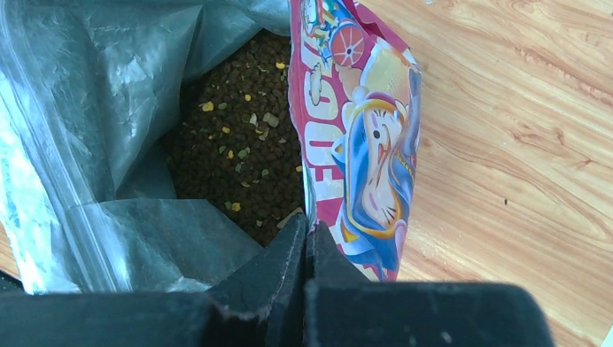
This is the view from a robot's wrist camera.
Of the point at (93, 62) and the point at (418, 21), the one sitting further away is the point at (418, 21).
The picture puts the point at (241, 157) at a depth of 41.8 cm.
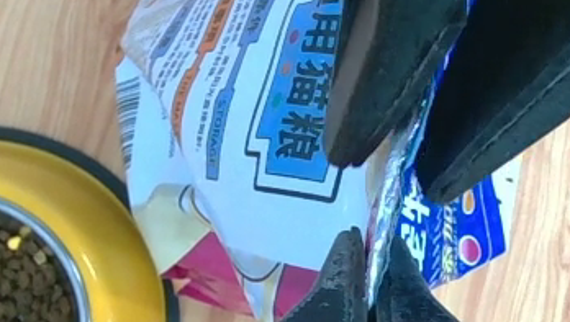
Of the point at (339, 172) and the point at (357, 291), the one sitting further away is the point at (339, 172).
The picture puts the point at (569, 180) at a depth of 42.3 cm.
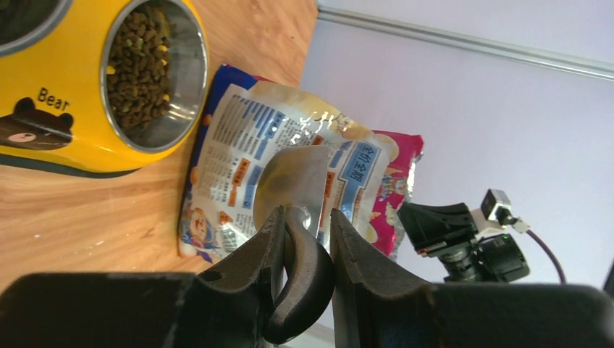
Of the point at (532, 250) and the point at (187, 48), the one sitting further away is the point at (532, 250).
The picture puts the point at (56, 157) at a depth of 23.5 cm.
